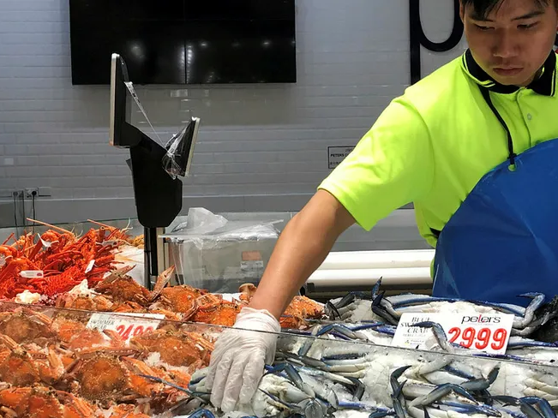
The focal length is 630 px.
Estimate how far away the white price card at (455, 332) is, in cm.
104.7
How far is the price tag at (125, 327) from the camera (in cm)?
103.1
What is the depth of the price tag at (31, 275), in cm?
198.7
